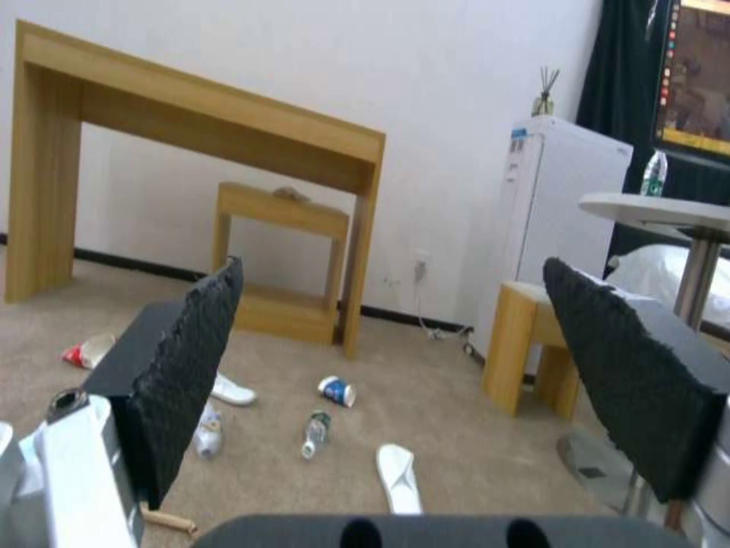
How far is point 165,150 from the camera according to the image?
1958 mm

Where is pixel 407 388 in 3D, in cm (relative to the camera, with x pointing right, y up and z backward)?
(16.9, -35.7, -153.9)

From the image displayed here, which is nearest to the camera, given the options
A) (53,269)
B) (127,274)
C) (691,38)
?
(691,38)

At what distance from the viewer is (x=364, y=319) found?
2219 millimetres

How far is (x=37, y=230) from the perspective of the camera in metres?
1.44

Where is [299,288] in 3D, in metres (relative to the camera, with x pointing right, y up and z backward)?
(-0.401, -0.063, -2.186)

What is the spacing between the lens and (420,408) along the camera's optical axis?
142.5 centimetres

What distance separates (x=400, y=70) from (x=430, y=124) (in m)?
0.29

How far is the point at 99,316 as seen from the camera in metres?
1.45

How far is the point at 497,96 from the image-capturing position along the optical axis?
2.26 metres

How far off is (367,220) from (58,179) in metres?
1.31

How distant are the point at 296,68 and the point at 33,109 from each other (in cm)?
114.6

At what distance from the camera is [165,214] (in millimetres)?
1992

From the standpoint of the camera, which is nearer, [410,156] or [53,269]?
[53,269]

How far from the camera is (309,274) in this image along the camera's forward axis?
2.19m

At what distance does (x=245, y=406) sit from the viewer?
3.775 feet

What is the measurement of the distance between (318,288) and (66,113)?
4.320ft

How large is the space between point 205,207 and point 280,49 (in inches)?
30.18

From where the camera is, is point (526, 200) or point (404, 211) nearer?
point (526, 200)

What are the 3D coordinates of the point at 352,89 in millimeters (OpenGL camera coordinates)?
(-81, 789, -2084)

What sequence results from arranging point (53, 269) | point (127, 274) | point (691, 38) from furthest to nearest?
point (127, 274)
point (53, 269)
point (691, 38)

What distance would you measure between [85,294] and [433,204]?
5.944 feet

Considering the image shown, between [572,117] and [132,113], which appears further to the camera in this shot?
[572,117]
